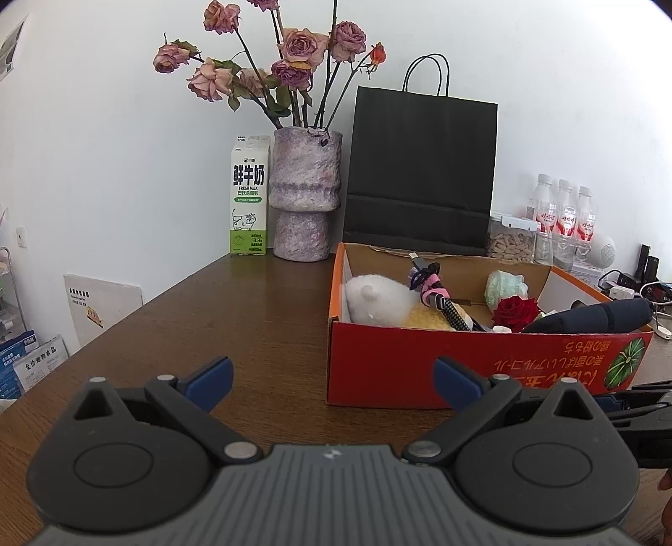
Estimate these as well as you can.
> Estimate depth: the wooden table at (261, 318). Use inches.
I'd say 13.8 in.
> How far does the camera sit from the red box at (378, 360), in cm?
Around 19.9 cm.
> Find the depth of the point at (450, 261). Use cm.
Its depth is about 40.5 cm.
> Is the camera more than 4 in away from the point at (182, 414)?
no
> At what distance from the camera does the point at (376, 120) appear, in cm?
That's 48.6 cm.
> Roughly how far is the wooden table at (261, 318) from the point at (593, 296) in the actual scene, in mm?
approx 416 mm
